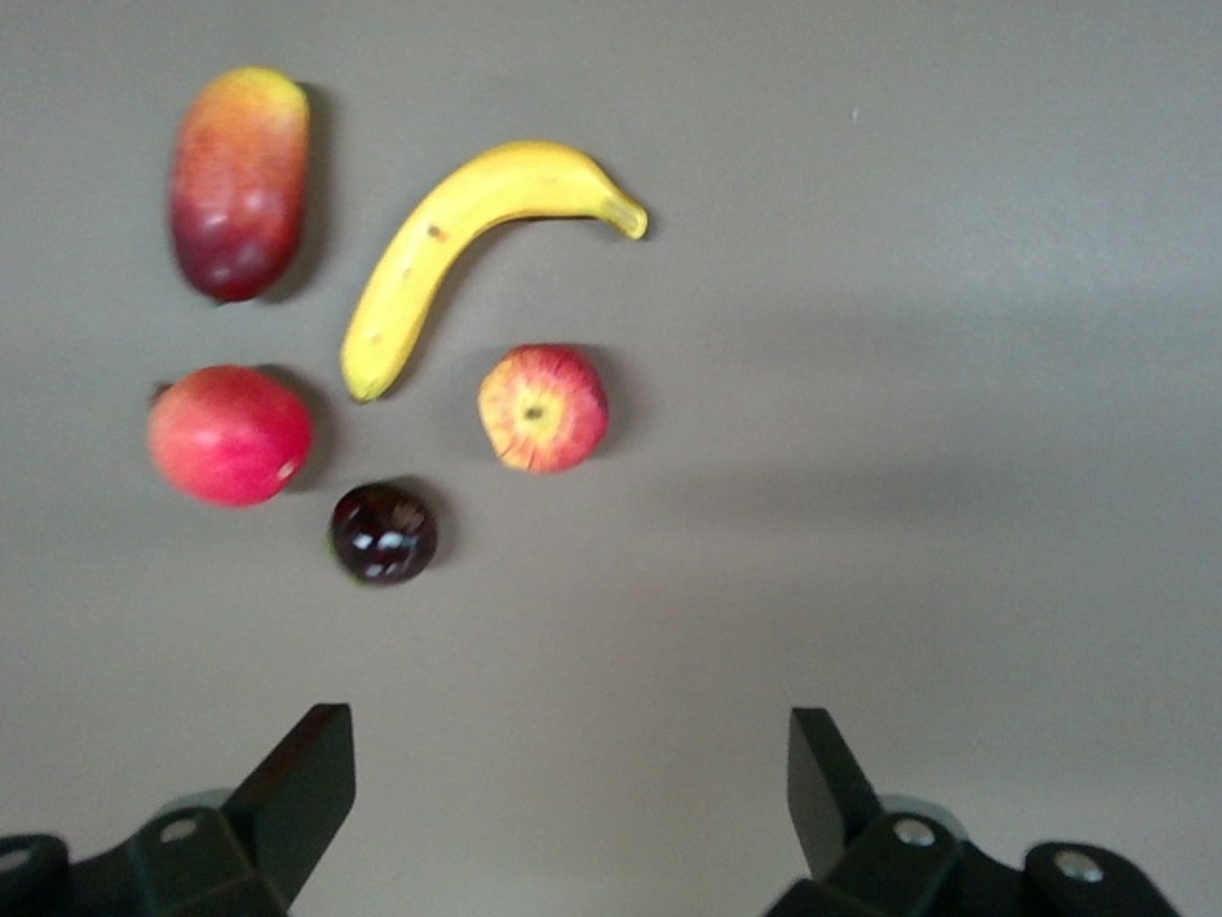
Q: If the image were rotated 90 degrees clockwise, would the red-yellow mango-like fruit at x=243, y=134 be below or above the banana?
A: Above.
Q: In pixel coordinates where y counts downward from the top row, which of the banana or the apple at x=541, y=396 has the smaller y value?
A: The banana.
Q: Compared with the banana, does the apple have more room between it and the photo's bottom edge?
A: No.
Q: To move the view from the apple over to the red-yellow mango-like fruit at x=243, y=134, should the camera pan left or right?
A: Left.
